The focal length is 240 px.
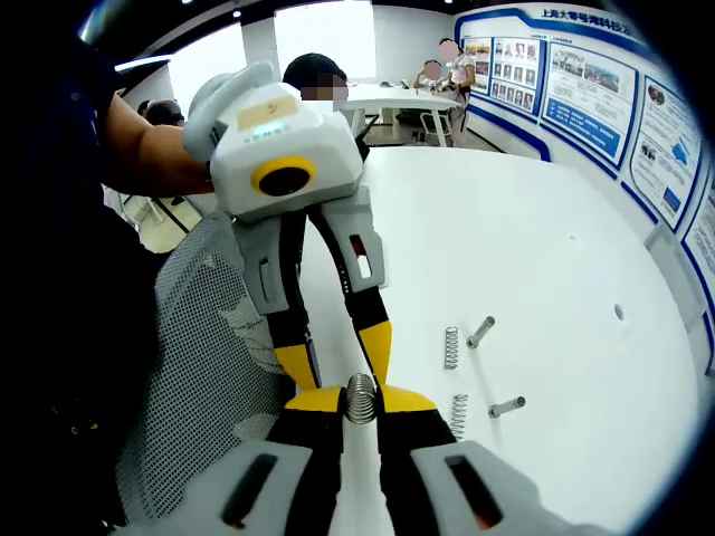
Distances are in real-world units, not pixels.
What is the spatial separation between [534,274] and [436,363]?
0.24 metres

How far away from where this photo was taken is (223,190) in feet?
0.28

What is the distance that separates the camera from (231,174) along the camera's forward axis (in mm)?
77

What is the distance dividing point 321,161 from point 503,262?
0.36 m

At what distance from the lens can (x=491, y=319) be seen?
0.22m

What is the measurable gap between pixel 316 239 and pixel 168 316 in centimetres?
27.4

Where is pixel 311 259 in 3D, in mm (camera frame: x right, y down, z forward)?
(-80, -27, 367)

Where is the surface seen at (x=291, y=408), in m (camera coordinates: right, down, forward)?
(-0.027, 0.050, 0.077)

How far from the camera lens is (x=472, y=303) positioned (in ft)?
0.98

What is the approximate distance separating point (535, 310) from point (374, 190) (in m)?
0.40

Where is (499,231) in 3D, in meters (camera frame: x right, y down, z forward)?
(0.264, -0.086, 0.392)

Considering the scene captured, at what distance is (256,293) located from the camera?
0.13 m

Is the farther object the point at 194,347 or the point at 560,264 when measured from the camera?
the point at 560,264

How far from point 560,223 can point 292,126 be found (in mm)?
619

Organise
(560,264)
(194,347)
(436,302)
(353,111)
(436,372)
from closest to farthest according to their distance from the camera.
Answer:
1. (194,347)
2. (436,372)
3. (436,302)
4. (560,264)
5. (353,111)

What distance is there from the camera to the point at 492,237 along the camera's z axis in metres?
0.38

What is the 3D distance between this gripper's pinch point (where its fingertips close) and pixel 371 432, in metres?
0.13

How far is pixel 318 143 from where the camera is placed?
7.9 centimetres

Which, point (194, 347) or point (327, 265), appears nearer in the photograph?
point (194, 347)

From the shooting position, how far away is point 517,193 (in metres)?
0.49

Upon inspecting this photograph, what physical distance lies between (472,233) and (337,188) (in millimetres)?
345

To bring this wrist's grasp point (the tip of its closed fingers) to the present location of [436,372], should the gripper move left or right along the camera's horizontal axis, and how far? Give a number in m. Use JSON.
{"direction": "right", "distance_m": 0.080}

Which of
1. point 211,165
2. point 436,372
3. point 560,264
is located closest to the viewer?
point 211,165

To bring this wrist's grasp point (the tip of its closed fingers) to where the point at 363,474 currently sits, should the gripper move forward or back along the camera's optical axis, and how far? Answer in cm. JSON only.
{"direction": "forward", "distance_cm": 5.0}

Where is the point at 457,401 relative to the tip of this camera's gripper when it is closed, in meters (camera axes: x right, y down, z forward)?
(0.101, 0.076, 0.094)

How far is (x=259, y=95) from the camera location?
0.242 feet

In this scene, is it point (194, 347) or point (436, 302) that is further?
point (436, 302)
